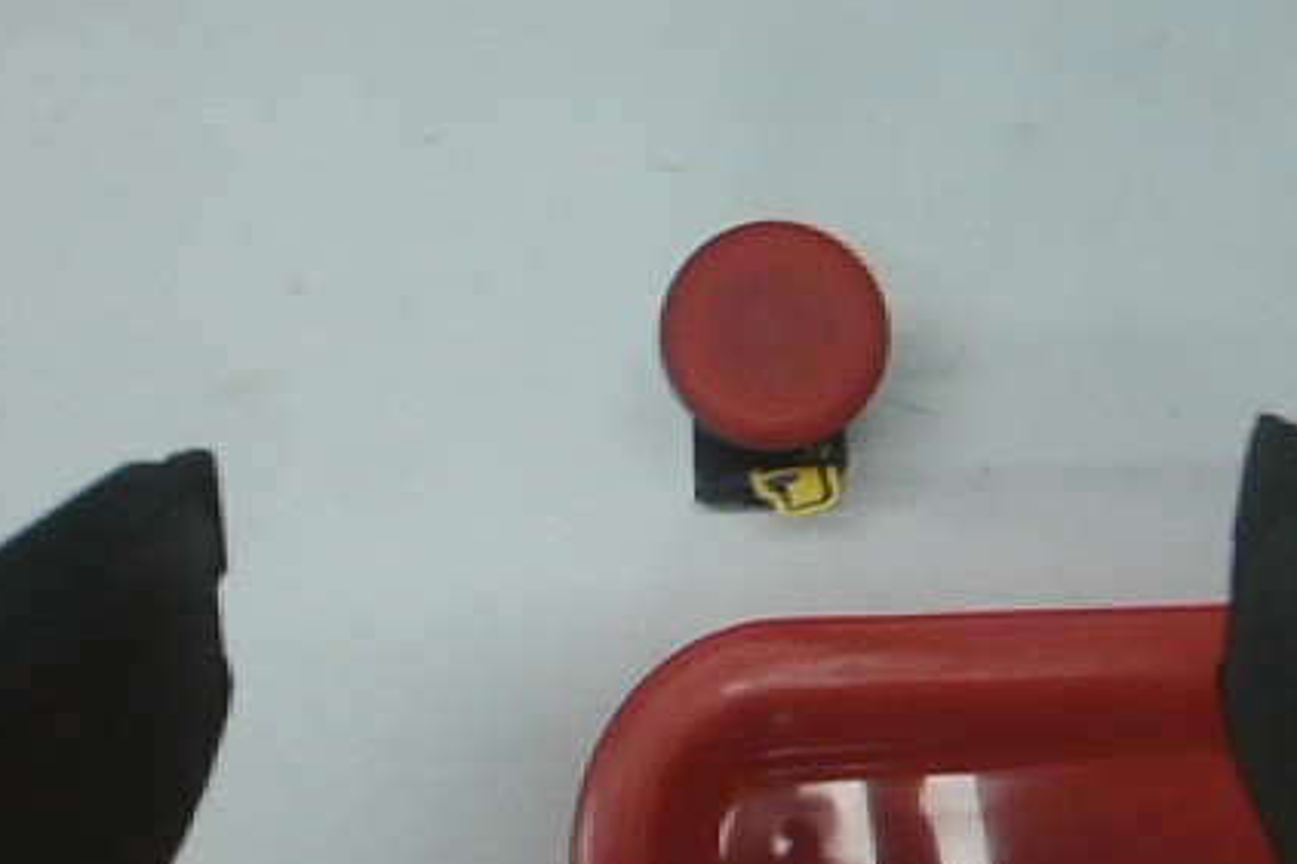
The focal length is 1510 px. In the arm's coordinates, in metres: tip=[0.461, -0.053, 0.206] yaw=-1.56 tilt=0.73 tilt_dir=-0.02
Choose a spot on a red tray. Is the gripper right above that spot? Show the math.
Red tray: pixel (662, 767)
Where the gripper would land: (657, 729)
Offset right in the picture ≈ 0.001 m
Offset up in the picture ≈ -0.006 m
Picture right, in the arm's axes = (cos(yaw), sin(yaw)) = (cos(-1.56), sin(-1.56)) = (0.011, -1.000)
Picture up, in the arm's axes = (-sin(yaw), cos(yaw)) = (1.000, 0.011)
Move = offset right · picture right + offset up · picture up = 0.001 · (0.011, -1.000) + (-0.006) · (1.000, 0.011) = (-0.006, -0.001) m
New position = tip + move = (0.461, -0.053) + (-0.006, -0.001) = (0.455, -0.054) m
Length of the move = √((-0.006)² + (-0.001)²) = 0.006 m
Lined up (within 0.02 m)? 0.006 < 0.02, so yes
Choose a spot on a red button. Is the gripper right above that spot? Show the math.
Red button: pixel (779, 333)
Where the gripper would land: (657, 729)
Offset right in the picture ≈ 0.016 m
Offset up in the picture ≈ 0.057 m
Picture right, in the arm's axes = (cos(yaw), sin(yaw)) = (cos(-1.56), sin(-1.56)) = (0.011, -1.000)
Picture up, in the arm's axes = (-sin(yaw), cos(yaw)) = (1.000, 0.011)
Move = offset right · picture right + offset up · picture up = 0.016 · (0.011, -1.000) + 0.057 · (1.000, 0.011) = (0.057, -0.015) m
New position = tip + move = (0.461, -0.053) + (0.057, -0.015) = (0.518, -0.068) m
Length of the move = √(0.057² + (-0.015)²) = 0.059 m
Lined up (within 0.02 m)? 0.059 ≥ 0.02, so no
